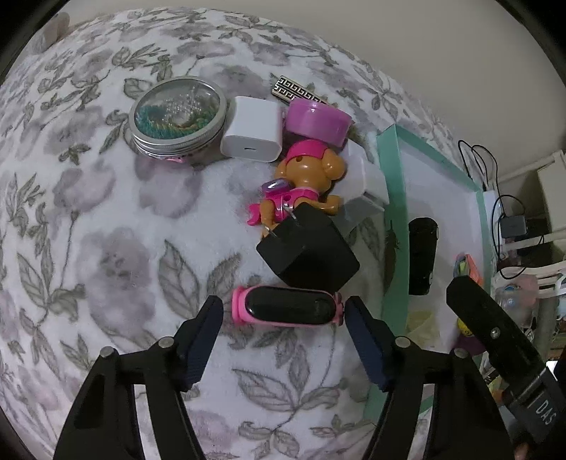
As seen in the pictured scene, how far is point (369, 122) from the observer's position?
8.01 inches

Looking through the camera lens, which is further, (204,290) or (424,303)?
(424,303)

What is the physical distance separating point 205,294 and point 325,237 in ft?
0.268

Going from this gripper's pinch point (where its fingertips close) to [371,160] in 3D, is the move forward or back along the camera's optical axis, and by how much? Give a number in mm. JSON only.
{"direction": "forward", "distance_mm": 61}

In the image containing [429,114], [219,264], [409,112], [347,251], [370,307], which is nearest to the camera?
[347,251]

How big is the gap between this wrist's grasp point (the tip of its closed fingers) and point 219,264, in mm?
45

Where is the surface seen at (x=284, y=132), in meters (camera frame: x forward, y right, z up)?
(0.146, 0.002, 0.081)

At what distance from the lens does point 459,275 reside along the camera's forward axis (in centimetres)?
20.4

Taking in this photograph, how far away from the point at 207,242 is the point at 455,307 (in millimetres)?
149

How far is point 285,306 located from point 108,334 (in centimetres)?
12.2

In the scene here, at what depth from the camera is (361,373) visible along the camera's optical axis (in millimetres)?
153

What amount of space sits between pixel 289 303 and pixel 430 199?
223 millimetres

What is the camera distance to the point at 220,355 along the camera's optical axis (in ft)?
0.409

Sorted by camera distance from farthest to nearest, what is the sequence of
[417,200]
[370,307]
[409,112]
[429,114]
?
[429,114], [409,112], [417,200], [370,307]

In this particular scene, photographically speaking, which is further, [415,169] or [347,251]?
[415,169]

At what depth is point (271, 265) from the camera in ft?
0.341

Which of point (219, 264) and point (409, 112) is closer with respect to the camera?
point (219, 264)

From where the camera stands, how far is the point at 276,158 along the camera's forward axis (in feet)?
0.498

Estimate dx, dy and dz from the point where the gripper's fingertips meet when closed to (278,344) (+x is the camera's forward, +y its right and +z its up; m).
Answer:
(0.007, -0.002, -0.035)

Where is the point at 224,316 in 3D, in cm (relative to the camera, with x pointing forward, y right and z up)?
(13.0, -3.7, -4.7)

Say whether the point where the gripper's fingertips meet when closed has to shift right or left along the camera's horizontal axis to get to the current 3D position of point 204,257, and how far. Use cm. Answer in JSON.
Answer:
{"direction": "left", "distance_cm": 4.9}

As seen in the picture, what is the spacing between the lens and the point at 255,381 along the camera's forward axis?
0.419ft

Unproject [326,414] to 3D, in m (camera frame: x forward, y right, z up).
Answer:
(0.138, 0.037, -0.144)

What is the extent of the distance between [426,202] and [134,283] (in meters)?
0.286

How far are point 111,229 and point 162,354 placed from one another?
0.326 ft

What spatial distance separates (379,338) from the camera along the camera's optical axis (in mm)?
76

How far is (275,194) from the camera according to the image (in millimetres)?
133
